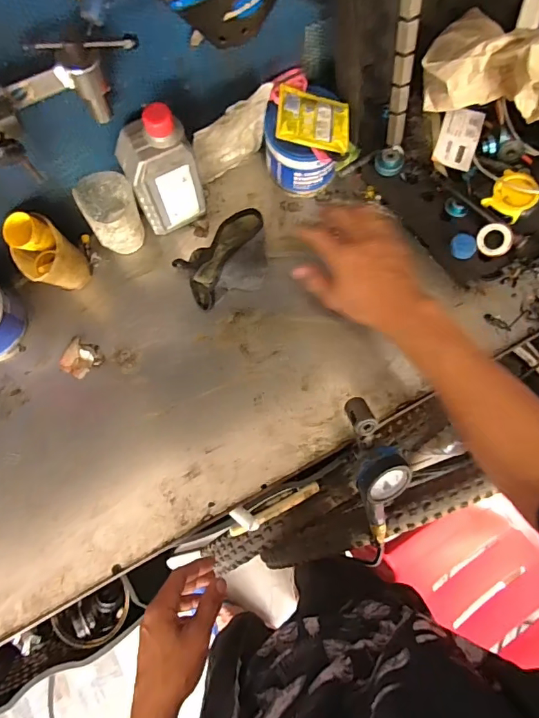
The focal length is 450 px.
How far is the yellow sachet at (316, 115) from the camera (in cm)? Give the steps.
Endpoints: (276, 110), (349, 131)
True span ≈ 9.2 cm
Span in the image = √((349 − 276)² + (131 − 110)²) = 76 px
Distance from the camera = focal length × true span / span in the image = 450 × 9.2 / 76 = 54.5 cm
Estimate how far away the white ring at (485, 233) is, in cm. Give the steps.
Endpoints: (475, 240), (513, 240)
True span ≈ 4.6 cm
Span in the image = 513 − 475 = 38 px
Distance from the camera = focal length × true span / span in the image = 450 × 4.6 / 38 = 54.5 cm
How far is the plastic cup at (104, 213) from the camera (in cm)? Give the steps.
Endpoints: (91, 174), (136, 251)
True span ≈ 11.8 cm
Span in the image = √((136 − 91)² + (251 − 174)²) = 89 px
Distance from the camera = focal length × true span / span in the image = 450 × 11.8 / 89 = 59.7 cm
